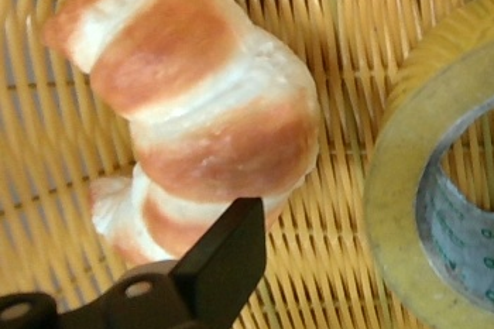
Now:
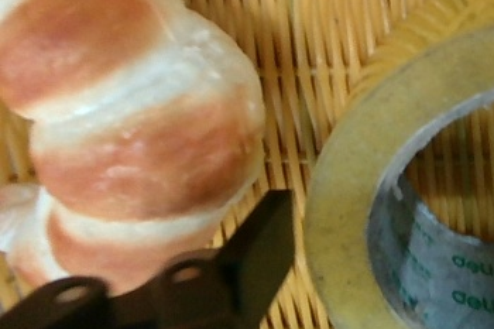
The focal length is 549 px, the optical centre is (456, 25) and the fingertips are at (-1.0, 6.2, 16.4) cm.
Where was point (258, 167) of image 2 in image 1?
[315, 157]
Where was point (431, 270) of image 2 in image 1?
[464, 240]
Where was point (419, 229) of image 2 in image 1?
[452, 207]
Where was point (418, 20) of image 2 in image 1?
[448, 28]
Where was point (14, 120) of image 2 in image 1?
[102, 122]
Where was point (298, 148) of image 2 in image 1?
[344, 141]
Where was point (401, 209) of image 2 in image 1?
[438, 189]
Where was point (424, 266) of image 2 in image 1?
[458, 237]
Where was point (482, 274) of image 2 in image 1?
out of view
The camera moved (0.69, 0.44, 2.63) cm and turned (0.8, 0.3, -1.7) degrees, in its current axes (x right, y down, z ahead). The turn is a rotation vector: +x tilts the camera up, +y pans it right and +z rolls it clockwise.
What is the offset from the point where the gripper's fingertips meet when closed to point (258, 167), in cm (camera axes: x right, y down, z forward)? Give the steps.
Same point in image 1: (315, 157)
Lens distortion: small
With the camera's turn undone = (315, 157) rotated by (-0.8, -0.3, 1.7) degrees = (307, 161)
Parallax in x = 307 - 258 = 49 px
Pixels from centre = 307 - 456 = -149 px
Depth = (focal length · move right - pixels from centre · move ahead) / parallax = (549 · 0.69 - (-149) · 2.63) / 49 = (378.81 - (-391.87)) / 49 = 770.68 / 49 = 15.7 cm
Right of the camera = (x - centre x) · depth / focal length = (258 - 456) · 15.7 / 549 = -5.7 cm
Down from the camera = (y - centre y) · depth / focal length = (167 - 25) · 15.7 / 549 = 4.1 cm
Offset = (right, down, depth) - fingertips = (-5.7, 4.1, 15.7) - (-1.0, 6.2, 16.4) = (-4.7, -2.1, -0.7) cm
Between the fingers? no
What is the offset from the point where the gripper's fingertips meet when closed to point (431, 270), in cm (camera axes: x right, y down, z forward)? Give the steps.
Same point in image 1: (464, 240)
Lens distortion: small
With the camera's turn undone = (464, 240) rotated by (-0.8, -0.3, 1.7) degrees = (455, 249)
Parallax in x = 455 - 431 = 24 px
Pixels from centre = 455 - 456 = -1 px
Depth = (focal length · move right - pixels from centre · move ahead) / parallax = (549 · 0.69 - (-1) · 2.63) / 24 = (378.81 - (-2.63)) / 24 = 381.44 / 24 = 15.9 cm
Right of the camera = (x - centre x) · depth / focal length = (431 - 456) · 15.9 / 549 = -0.7 cm
Down from the camera = (y - centre y) · depth / focal length = (270 - 25) · 15.9 / 549 = 7.1 cm
Offset = (right, down, depth) - fingertips = (-0.7, 7.1, 15.9) - (-1.0, 6.2, 16.4) = (0.3, 0.9, -0.5) cm
Between the fingers? yes
